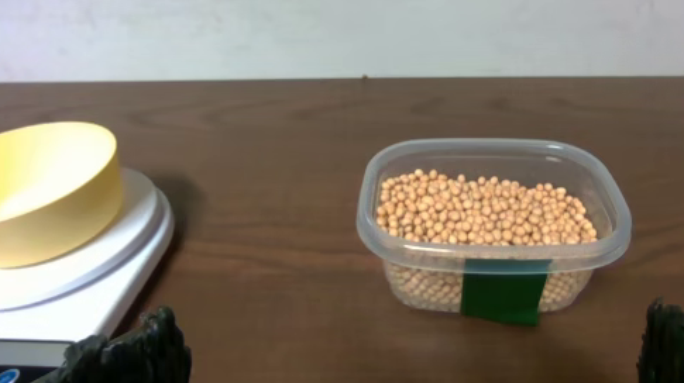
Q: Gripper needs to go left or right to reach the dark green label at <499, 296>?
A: Right
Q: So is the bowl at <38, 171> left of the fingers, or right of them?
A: Left
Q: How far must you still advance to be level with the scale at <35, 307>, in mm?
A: 155 millimetres
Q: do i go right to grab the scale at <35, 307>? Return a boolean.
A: False
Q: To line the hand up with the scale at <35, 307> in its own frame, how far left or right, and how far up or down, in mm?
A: Left by 232 millimetres; down by 111 millimetres
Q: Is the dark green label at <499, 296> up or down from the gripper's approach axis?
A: Down
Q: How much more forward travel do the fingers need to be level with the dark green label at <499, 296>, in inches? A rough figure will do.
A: 6 inches
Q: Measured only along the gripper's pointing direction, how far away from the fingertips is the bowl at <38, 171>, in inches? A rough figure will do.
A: 9 inches
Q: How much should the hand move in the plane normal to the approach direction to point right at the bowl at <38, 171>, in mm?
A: Left by 270 millimetres; down by 51 millimetres
